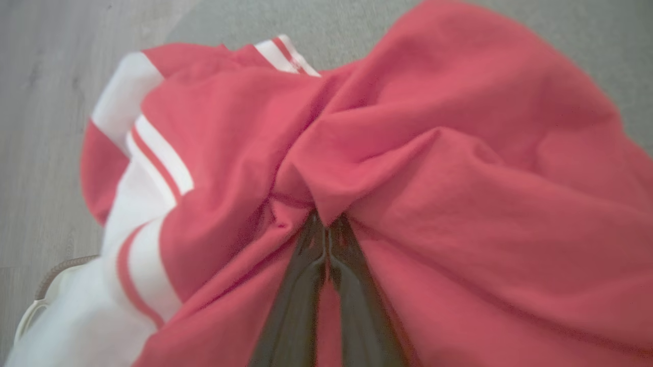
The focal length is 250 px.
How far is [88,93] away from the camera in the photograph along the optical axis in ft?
2.04

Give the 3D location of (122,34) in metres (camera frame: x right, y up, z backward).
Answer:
(-0.556, 0.436, -0.645)

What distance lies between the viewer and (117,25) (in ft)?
2.15

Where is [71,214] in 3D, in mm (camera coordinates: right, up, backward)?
(-608, -47, -565)

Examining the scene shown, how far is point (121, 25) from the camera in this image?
652mm

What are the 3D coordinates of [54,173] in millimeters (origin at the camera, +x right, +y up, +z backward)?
(-685, 55, -591)

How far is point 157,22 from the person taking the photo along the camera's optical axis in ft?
2.09

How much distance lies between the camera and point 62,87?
63.9 cm

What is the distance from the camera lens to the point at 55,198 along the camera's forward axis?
57.8 centimetres

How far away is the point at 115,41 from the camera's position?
64.4 cm

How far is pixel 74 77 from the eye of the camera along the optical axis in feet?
2.10

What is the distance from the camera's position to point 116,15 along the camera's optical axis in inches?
26.10

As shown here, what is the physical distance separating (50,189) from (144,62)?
0.76m
